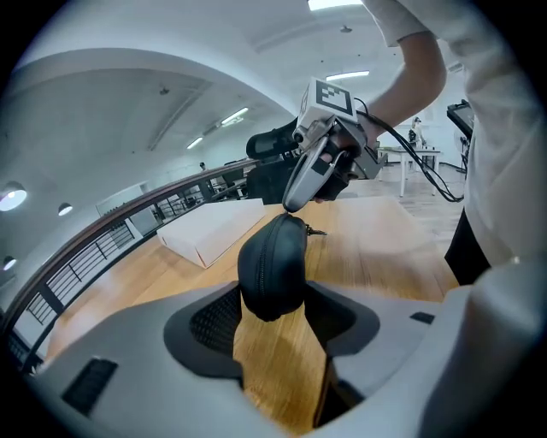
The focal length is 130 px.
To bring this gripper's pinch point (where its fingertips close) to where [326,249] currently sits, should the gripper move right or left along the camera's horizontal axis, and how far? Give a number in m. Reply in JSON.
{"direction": "right", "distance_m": 0.086}

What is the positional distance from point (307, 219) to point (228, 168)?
1.094m

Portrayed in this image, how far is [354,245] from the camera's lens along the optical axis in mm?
198

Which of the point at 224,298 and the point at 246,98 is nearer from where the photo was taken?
the point at 224,298

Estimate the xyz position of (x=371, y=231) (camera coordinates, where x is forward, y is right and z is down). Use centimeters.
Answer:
(21.4, 19.3, 2.5)

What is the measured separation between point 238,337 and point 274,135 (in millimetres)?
732

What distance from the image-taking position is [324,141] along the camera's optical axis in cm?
13.8

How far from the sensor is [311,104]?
0.383 ft

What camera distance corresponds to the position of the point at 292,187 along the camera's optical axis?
0.540 ft

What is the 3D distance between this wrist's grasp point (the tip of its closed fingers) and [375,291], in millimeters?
123

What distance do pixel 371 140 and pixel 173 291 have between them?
16.78 inches

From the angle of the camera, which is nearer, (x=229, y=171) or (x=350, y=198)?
(x=350, y=198)

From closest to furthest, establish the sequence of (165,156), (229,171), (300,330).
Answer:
(300,330), (229,171), (165,156)

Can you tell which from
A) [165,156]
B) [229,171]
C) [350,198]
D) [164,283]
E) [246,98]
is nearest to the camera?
[164,283]

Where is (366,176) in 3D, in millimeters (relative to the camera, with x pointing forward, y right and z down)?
(162, 139, -62)

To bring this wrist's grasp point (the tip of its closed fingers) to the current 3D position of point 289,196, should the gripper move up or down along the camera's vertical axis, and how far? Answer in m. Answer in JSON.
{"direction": "up", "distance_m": 0.082}

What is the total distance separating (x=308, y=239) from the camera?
0.249m

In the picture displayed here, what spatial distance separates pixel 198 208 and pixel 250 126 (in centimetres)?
452.3

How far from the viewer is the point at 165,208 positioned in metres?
3.733

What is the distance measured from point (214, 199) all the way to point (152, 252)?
76.9 centimetres

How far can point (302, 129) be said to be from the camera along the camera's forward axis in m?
0.174

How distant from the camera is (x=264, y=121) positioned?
11.907 ft

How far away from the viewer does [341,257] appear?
0.184 meters

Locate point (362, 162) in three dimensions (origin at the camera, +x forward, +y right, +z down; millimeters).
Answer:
(154, 129, -79)

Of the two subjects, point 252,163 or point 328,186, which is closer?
point 328,186

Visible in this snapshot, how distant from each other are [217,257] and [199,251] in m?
0.046

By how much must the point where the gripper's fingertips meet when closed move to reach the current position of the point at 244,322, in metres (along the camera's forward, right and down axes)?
(0.020, -0.041, 0.071)
